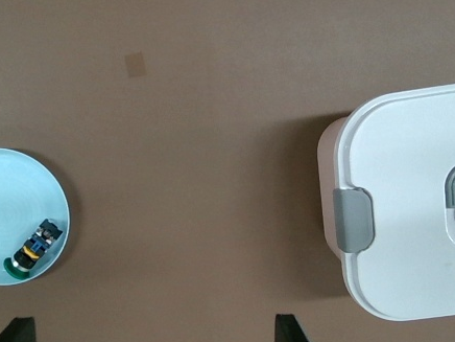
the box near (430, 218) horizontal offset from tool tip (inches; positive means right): 10.1
